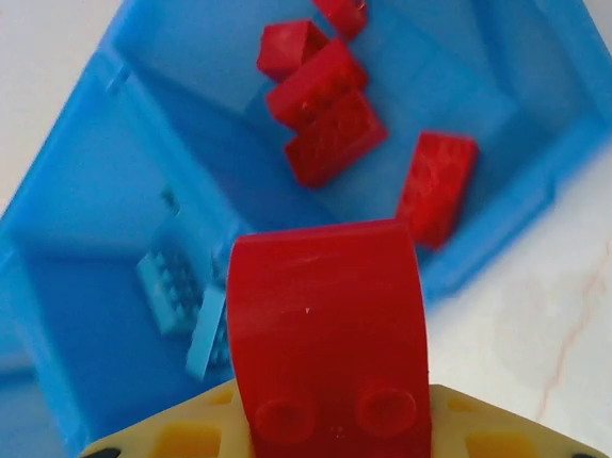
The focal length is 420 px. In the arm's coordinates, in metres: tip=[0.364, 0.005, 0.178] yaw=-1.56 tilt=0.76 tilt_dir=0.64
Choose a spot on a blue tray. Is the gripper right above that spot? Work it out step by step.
Blue tray: pixel (560, 140)
Going straight down, the gripper lands at: (485, 346)
Error right in the picture: about 0.044 m
Error up in the picture: about 0.092 m
Picture right, in the arm's axes = (cos(yaw), sin(yaw)) = (cos(-1.56), sin(-1.56)) = (0.011, -1.000)
Picture up, in the arm's axes = (-sin(yaw), cos(yaw)) = (1.000, 0.011)
Move = error right * picture right + error up * picture up = 0.044 * (0.011, -1.000) + 0.092 * (1.000, 0.011) = (0.092, -0.043) m
New position = tip + move = (0.364, 0.005) + (0.092, -0.043) = (0.456, -0.038) m
Length of the move = sqrt(0.092^2 + (-0.043)^2) = 0.102 m
Lined up (within 0.02 m)? 0.102 >= 0.02, so no
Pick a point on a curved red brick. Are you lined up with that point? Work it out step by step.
Curved red brick: pixel (325, 353)
Going straight down, the gripper lands at: (485, 346)
Error right in the picture: about 0.012 m, after correcting for the viewing angle (in raw pixels, the point is left of the landing spot)
Error up in the picture: about 0.015 m
Picture right, in the arm's axes = (cos(yaw), sin(yaw)) = (cos(-1.56), sin(-1.56)) = (0.011, -1.000)
Picture up, in the arm's axes = (-sin(yaw), cos(yaw)) = (1.000, 0.011)
Move = error right * picture right + error up * picture up = 0.012 * (0.011, -1.000) + 0.015 * (1.000, 0.011) = (0.015, -0.012) m
New position = tip + move = (0.364, 0.005) + (0.015, -0.012) = (0.379, -0.007) m
Length of the move = sqrt(0.015^2 + (-0.012)^2) = 0.019 m
Lined up (within 0.02 m)? 0.019 < 0.02, so yes
